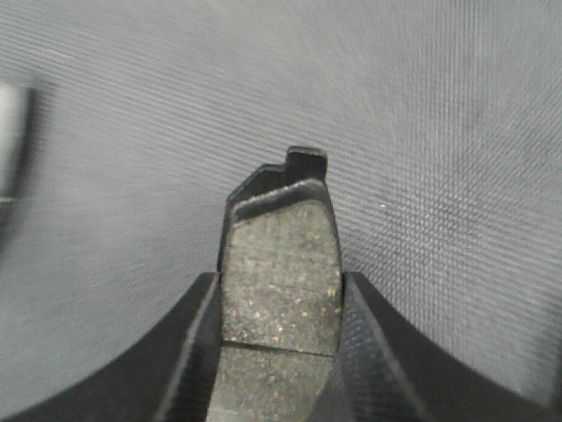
I want to know how far point (115, 60) is from the camera. [millimetres] Just the number. -> 189
For this image, determine the depth of point (515, 287). [millimetres] Just the number. -> 145
How far does point (327, 254) lie from the point of view of this shot in millimetres? Just the number. -> 112
Estimate how far from the lens point (442, 237) is. [millimetres] Just the number. -> 152
If I'm looking through this camera, how far away is point (13, 365) in millimetres? Just the number. -> 192
In this picture, how far from the camera is point (205, 242) in millimetres? Just the number. -> 173
At what distance from the camera does point (257, 69) appear in millimetres? Just the number. -> 173
